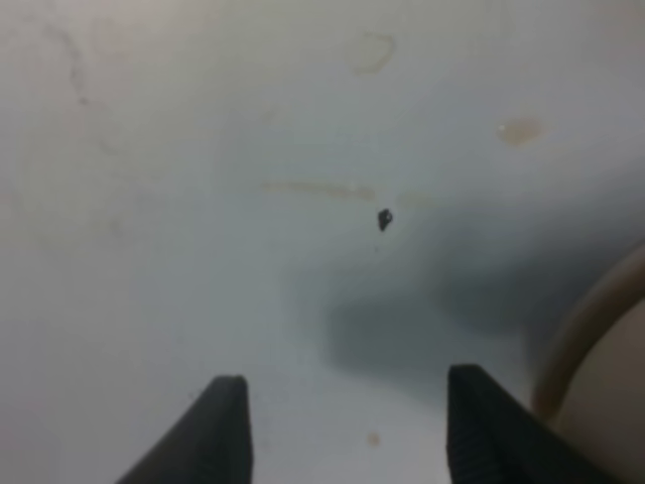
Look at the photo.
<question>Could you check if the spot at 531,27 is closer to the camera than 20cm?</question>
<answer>Yes</answer>
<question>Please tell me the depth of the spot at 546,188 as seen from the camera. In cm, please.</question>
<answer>12.2cm</answer>
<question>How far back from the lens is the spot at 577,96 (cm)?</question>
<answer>11.4cm</answer>
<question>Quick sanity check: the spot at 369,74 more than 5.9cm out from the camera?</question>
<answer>Yes</answer>
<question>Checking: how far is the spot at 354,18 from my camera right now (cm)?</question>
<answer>11.5cm</answer>
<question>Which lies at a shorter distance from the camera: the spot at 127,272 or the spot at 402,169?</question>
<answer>The spot at 402,169</answer>
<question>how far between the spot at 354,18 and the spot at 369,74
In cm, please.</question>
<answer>1.1cm</answer>
